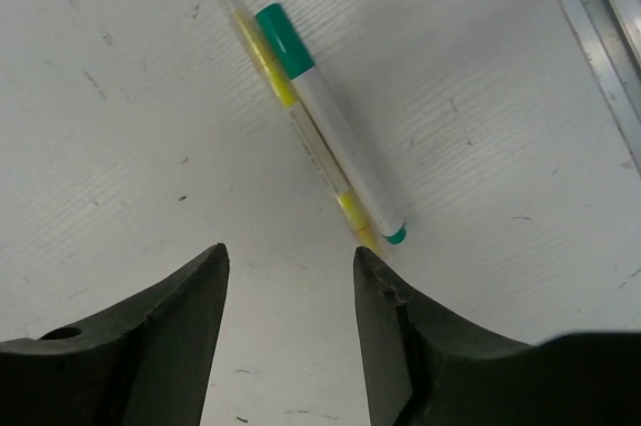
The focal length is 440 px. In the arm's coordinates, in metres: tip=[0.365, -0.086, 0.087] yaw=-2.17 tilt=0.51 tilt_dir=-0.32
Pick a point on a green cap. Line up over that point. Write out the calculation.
Green cap: pixel (274, 22)
Where the gripper would land: (318, 184)
Offset right in the image ≈ -0.018 m
Offset up in the image ≈ 0.075 m
Image right, in the arm's axes = (cos(yaw), sin(yaw)) = (cos(-2.17), sin(-2.17)) = (-0.564, -0.826)
Image up, in the arm's axes = (-sin(yaw), cos(yaw)) = (0.826, -0.564)
Move = offset right × image right + offset up × image up = -0.018 × (-0.564, -0.826) + 0.075 × (0.826, -0.564) = (0.072, -0.027) m
New position = tip + move = (0.365, -0.086) + (0.072, -0.027) = (0.437, -0.113) m
Length of the move = √(0.072² + (-0.027)²) = 0.077 m
Lined up before moving (within 0.02 m)? 0.077 ≥ 0.02, so no
